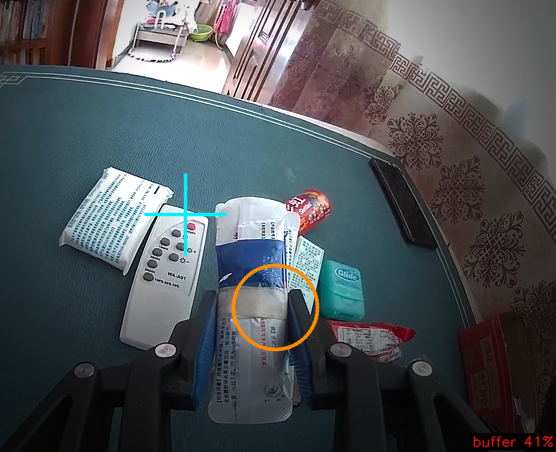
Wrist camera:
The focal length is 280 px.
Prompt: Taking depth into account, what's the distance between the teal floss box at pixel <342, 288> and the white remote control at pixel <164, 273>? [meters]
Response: Roughly 0.136 m

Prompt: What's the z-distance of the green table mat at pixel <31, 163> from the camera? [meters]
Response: Roughly 0.160 m

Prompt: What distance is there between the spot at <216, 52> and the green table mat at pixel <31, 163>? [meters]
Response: Roughly 3.877 m

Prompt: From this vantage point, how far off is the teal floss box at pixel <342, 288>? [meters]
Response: Roughly 0.213 m

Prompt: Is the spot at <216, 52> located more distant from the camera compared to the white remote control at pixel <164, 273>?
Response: Yes

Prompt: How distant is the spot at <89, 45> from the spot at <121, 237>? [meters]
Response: Roughly 1.358 m

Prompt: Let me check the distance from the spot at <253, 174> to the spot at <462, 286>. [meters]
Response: Roughly 0.352 m

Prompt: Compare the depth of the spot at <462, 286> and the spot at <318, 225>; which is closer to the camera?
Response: The spot at <318, 225>

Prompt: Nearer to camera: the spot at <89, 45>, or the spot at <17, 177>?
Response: The spot at <17, 177>

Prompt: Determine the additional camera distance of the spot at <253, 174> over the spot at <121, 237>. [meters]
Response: Roughly 0.125 m

